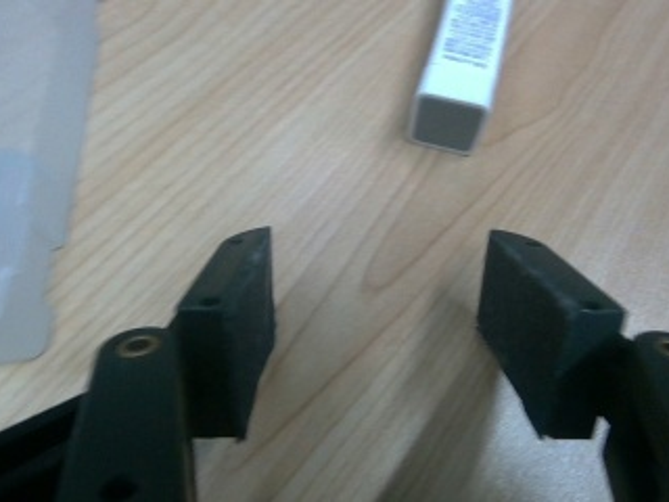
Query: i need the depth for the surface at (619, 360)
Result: 6.6 centimeters
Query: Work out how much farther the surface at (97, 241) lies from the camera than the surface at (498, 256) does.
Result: 3.2 centimeters
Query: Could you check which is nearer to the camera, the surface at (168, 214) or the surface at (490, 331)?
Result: The surface at (490, 331)
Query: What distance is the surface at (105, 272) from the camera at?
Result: 11.3 centimeters
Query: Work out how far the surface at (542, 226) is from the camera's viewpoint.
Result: 11.8 centimeters
